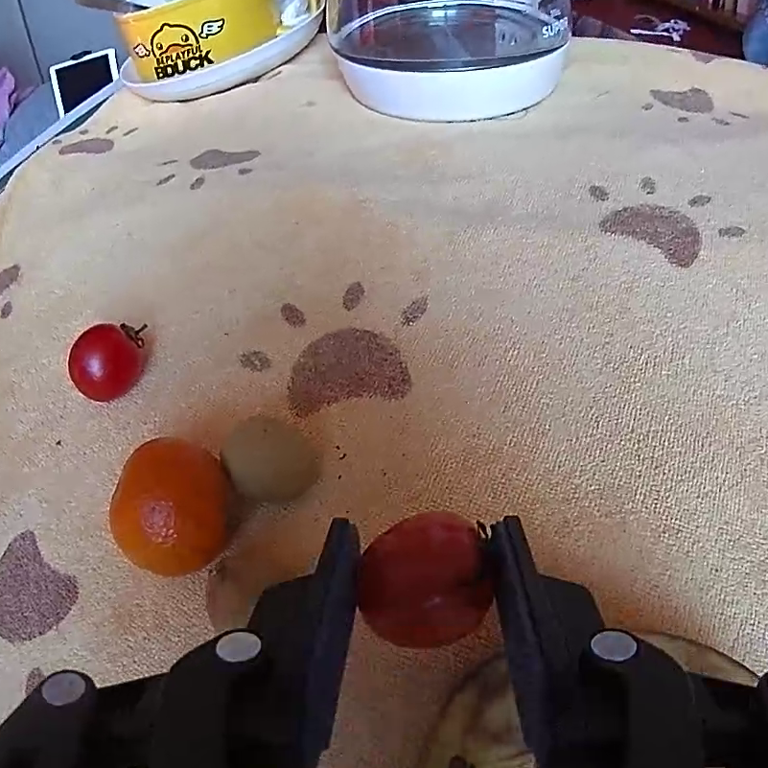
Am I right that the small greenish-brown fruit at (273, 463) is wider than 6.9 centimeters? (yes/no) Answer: no
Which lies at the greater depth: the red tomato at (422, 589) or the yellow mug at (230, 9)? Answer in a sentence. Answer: The yellow mug is further.
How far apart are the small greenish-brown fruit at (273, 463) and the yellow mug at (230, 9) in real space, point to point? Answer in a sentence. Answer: It's about 36.8 centimeters.
